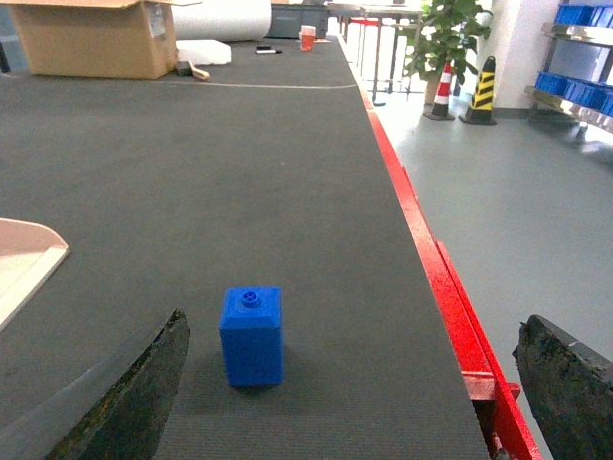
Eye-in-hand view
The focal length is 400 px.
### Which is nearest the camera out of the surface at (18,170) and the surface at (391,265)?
That's the surface at (391,265).

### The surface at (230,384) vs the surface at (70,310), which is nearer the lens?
Pretty sure it's the surface at (230,384).

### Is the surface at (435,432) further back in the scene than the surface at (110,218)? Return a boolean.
false

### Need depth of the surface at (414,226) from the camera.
The surface at (414,226) sits about 0.576 meters away.

